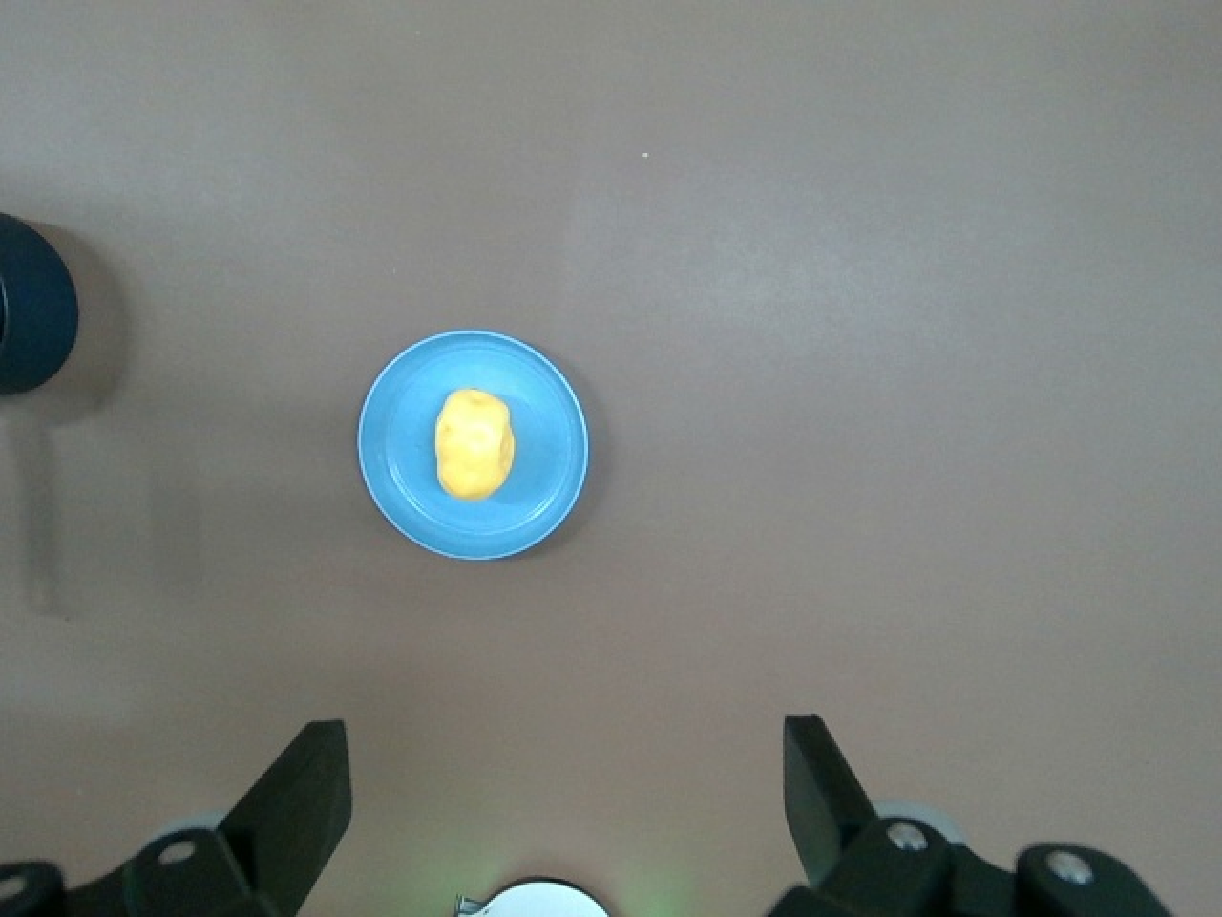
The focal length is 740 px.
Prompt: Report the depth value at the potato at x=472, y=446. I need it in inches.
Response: 23.9

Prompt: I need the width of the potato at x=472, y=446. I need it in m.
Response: 0.066

